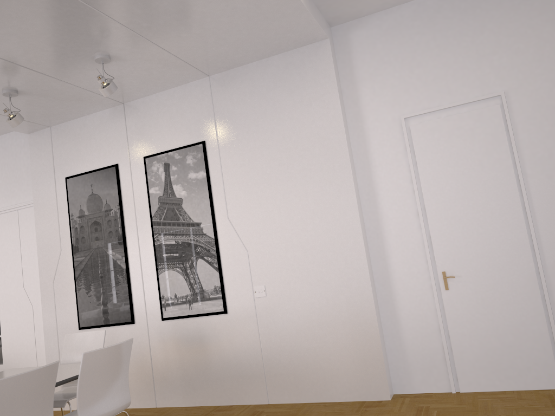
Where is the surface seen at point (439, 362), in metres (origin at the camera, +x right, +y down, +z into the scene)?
(1.40, 1.42, 4.16)

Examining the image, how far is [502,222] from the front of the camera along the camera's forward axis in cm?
402

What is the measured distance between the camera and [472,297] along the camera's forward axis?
4065mm

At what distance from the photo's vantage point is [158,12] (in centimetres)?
369

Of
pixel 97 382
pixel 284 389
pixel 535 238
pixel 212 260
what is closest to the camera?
pixel 97 382

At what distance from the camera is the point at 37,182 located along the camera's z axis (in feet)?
19.3

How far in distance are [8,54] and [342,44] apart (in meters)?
2.97

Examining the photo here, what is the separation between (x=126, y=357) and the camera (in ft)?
11.0

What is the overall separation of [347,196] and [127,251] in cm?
253

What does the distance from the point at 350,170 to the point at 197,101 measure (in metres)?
1.83

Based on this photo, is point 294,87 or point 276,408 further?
point 294,87

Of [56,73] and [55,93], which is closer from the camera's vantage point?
[56,73]

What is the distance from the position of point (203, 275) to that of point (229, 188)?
93cm

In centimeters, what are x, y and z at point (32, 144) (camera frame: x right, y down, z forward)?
(-303, -66, 595)

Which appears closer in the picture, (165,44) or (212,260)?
(165,44)

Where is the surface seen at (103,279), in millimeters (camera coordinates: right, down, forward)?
(-1947, 915, 5370)

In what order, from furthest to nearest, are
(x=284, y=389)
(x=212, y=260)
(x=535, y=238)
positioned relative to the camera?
(x=212, y=260)
(x=284, y=389)
(x=535, y=238)

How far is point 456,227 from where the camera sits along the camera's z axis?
416 centimetres

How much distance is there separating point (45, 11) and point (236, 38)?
1.54m

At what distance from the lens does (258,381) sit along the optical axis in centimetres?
460

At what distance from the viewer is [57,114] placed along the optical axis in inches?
216

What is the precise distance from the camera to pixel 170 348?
5.00 m

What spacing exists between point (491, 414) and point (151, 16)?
3.92 meters
